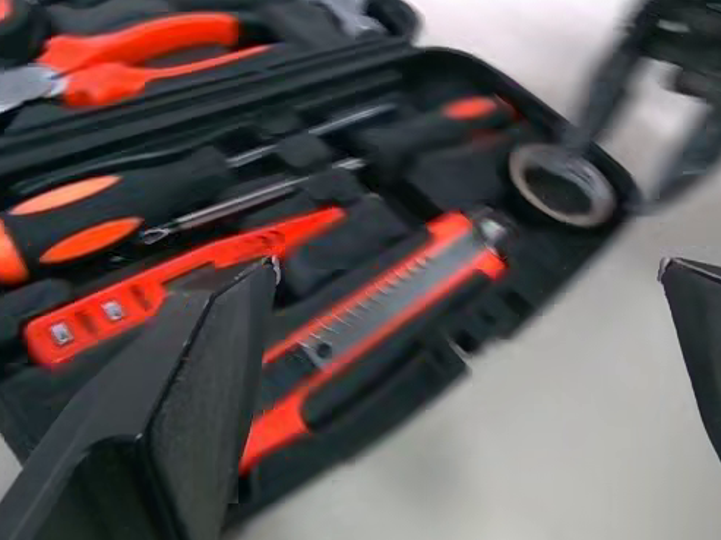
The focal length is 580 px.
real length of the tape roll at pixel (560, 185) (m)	0.049
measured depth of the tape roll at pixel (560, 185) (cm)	24.2
